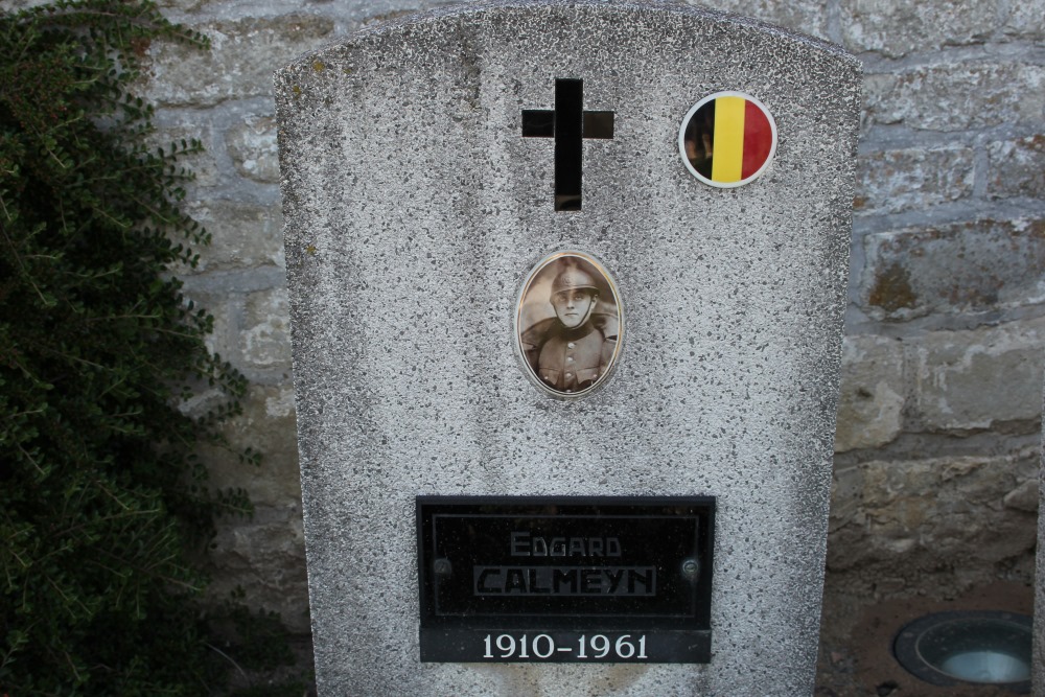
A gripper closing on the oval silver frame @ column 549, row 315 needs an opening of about 87 mm.
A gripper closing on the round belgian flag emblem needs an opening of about 77 mm.
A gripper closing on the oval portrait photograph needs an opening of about 87 mm.
